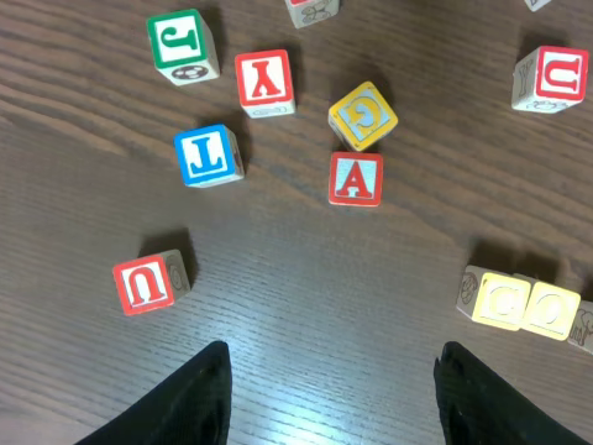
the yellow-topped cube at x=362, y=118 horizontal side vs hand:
Right
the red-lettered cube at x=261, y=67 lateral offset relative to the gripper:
1.6 inches to the left
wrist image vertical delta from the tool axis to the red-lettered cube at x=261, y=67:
2.0 inches up
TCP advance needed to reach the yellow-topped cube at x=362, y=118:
6.4 inches
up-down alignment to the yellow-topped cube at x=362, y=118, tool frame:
1.0 inches up
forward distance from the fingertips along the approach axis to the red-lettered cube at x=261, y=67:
6.7 inches
